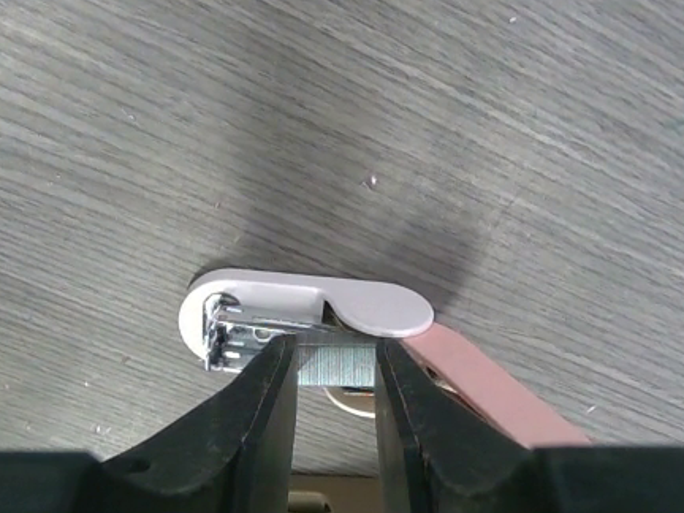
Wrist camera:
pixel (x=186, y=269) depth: 0.169 metres
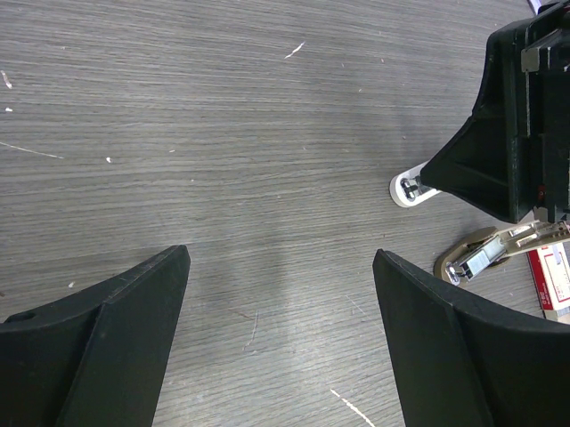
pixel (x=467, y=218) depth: 0.302 metres
